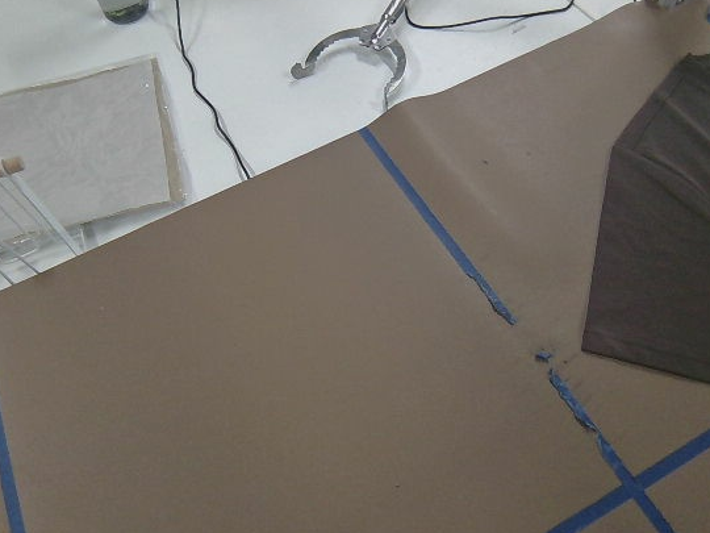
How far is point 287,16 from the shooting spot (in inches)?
35.20

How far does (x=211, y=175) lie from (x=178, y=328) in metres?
0.278

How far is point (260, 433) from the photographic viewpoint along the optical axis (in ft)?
1.540

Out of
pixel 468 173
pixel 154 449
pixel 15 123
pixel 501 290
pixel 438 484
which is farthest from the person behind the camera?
pixel 15 123

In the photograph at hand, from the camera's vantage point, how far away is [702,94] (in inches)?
24.07

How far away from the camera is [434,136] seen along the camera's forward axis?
2.003ft

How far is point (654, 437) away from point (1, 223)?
677 mm

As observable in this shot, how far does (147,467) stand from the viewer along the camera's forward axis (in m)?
0.462

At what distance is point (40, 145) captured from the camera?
78.5 centimetres

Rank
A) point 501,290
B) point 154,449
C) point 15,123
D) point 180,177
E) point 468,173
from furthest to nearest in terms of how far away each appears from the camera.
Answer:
point 15,123, point 180,177, point 468,173, point 501,290, point 154,449

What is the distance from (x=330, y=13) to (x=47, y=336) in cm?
60.6

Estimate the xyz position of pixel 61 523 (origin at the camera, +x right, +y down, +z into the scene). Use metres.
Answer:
(-0.216, 0.189, 0.446)

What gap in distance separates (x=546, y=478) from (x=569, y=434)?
38 mm

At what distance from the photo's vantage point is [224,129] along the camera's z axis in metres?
0.785

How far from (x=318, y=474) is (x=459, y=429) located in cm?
11.0

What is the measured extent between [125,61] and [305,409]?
62.9 cm

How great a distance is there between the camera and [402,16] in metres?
0.875

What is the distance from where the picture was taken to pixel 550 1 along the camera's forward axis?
867mm

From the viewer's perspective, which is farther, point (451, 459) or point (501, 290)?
point (501, 290)

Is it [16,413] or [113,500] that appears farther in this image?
[16,413]

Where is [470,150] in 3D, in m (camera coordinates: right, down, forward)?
(0.112, -0.113, 0.597)

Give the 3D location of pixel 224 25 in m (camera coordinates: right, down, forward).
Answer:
(-0.191, -0.352, 0.894)

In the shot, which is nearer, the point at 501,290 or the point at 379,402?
the point at 379,402
